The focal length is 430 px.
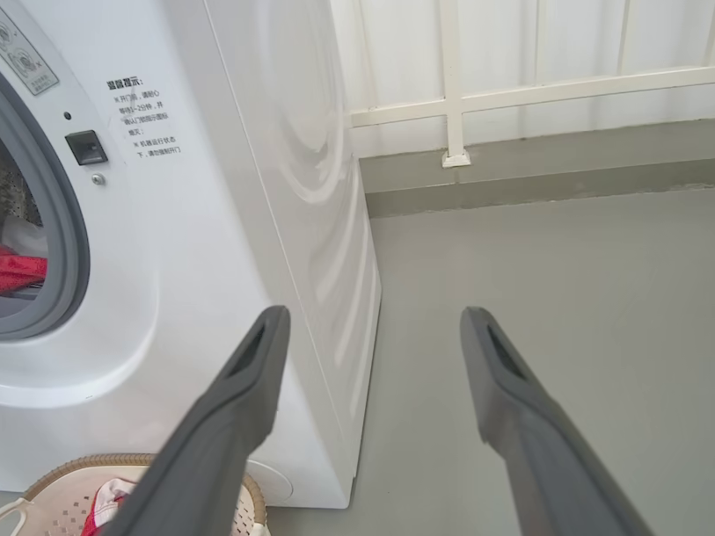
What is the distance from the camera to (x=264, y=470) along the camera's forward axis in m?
0.473

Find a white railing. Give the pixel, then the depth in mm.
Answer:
[589,86], 1085 mm

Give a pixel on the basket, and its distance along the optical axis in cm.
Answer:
(57,511), 47.9 cm

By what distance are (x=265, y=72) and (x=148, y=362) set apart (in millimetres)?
271

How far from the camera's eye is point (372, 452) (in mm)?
592

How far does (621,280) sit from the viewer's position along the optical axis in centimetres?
79.9

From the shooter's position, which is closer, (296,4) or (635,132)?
(296,4)

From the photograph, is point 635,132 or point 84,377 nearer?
point 84,377

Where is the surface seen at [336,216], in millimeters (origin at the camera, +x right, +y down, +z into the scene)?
(-28, -65, 556)

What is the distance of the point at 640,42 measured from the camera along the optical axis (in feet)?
3.441

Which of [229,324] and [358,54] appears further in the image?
[358,54]

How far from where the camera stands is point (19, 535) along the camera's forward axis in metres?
0.424

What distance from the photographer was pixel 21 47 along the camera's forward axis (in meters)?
0.264

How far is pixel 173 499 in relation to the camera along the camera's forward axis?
0.198 ft

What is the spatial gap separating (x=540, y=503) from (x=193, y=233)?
285 mm

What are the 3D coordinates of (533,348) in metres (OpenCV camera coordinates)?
(0.287, 0.133, 0.700)

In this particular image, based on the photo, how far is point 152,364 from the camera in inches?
15.23

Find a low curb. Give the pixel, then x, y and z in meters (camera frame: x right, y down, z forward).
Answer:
(634, 162), at (0.670, -0.257, 1.041)

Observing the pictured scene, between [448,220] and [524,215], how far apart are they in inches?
7.32

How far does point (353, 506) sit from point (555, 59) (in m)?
1.142
